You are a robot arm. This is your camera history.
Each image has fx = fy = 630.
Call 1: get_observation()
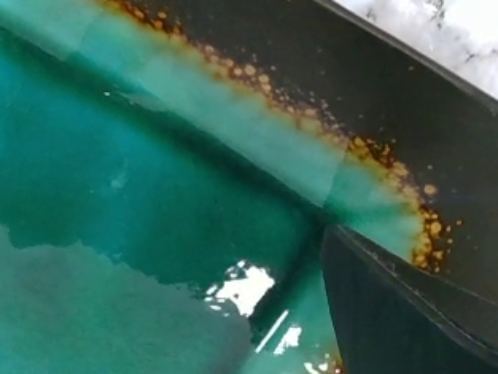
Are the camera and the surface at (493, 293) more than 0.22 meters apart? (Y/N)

N

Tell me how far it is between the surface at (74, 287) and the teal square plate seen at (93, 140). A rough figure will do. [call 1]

0.04 meters

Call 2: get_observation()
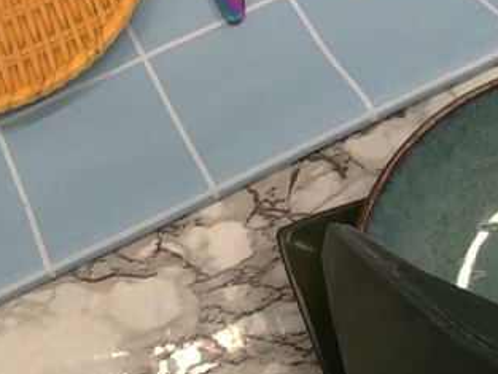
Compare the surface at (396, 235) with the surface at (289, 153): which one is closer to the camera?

The surface at (396, 235)

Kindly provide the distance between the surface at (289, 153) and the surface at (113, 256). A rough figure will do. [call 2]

0.09 meters

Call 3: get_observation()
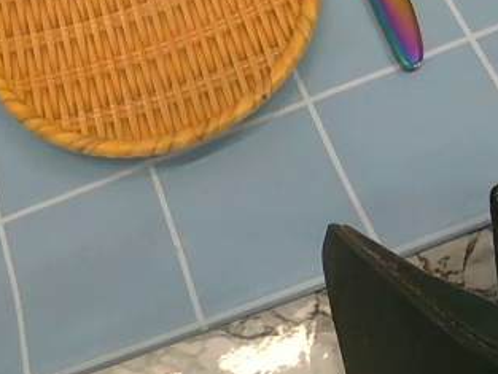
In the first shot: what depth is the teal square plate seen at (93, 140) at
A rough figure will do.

0.15 meters

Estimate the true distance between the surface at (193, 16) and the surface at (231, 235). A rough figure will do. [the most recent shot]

0.11 meters

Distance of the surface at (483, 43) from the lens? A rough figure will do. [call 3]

0.30 meters

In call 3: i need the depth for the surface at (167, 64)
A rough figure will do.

0.30 meters

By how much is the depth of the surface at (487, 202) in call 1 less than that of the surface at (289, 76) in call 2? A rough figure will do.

0.16 meters

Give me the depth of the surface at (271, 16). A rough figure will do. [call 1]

0.13 meters

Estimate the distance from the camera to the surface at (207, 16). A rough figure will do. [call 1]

0.13 meters

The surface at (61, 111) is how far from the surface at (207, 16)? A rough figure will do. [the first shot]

0.04 meters

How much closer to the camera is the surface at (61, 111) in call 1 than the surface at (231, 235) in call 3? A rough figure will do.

0.14 meters

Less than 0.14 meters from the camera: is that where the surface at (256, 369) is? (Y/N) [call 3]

N

